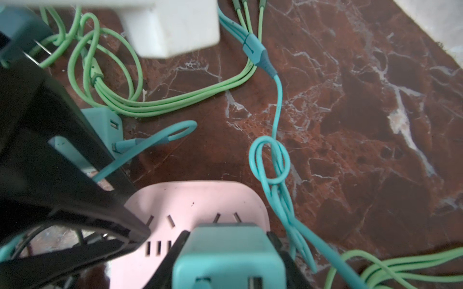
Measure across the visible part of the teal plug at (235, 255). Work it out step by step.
Actual size ≈ 3.8 cm
Edge pixels: (178, 255), (280, 255)
Size in the image = 280 - 178 = 102 px
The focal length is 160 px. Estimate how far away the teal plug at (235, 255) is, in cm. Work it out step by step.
Depth = focal length × actual size / size in the image = 160 × 3.8 / 102 = 6.0 cm
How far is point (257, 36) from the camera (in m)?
0.16
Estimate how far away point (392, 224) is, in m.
0.14
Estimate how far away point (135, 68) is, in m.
0.15
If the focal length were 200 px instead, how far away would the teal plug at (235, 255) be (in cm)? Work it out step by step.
Depth = focal length × actual size / size in the image = 200 × 3.8 / 102 = 7.5 cm
